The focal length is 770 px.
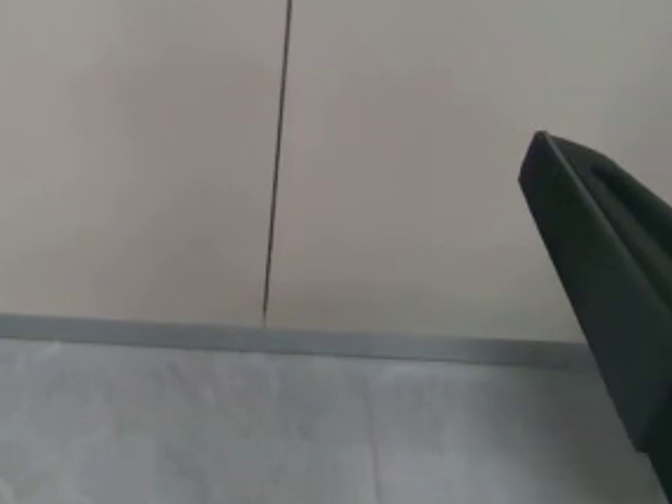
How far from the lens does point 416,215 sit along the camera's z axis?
0.687 metres

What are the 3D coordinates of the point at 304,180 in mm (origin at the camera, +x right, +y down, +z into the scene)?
(-28, -60, 644)

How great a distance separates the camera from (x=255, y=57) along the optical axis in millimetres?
552

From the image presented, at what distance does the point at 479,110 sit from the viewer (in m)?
0.612

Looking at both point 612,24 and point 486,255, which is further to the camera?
point 486,255

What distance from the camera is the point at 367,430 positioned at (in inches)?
33.05

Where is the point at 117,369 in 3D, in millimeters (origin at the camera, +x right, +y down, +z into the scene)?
(-241, 131, 823)

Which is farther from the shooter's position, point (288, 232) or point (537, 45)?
point (288, 232)

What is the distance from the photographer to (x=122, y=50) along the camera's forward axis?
0.531 metres

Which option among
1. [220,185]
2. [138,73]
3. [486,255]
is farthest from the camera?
[486,255]

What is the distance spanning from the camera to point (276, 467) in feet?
2.598

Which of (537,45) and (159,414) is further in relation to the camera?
(159,414)

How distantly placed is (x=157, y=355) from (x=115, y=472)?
143mm

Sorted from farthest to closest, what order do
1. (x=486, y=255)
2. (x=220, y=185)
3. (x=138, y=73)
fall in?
(x=486, y=255)
(x=220, y=185)
(x=138, y=73)

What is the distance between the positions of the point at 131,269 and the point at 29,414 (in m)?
0.213

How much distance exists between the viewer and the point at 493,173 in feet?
2.165

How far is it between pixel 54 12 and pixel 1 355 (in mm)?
448

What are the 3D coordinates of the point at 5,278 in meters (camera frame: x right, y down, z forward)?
(-0.313, 0.027, 0.685)

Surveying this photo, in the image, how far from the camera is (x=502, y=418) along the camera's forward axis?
0.878 m

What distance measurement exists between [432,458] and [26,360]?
1.459 ft

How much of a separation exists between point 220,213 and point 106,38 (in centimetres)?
19.4

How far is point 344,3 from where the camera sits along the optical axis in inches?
20.90

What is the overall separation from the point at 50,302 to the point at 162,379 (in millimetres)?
168
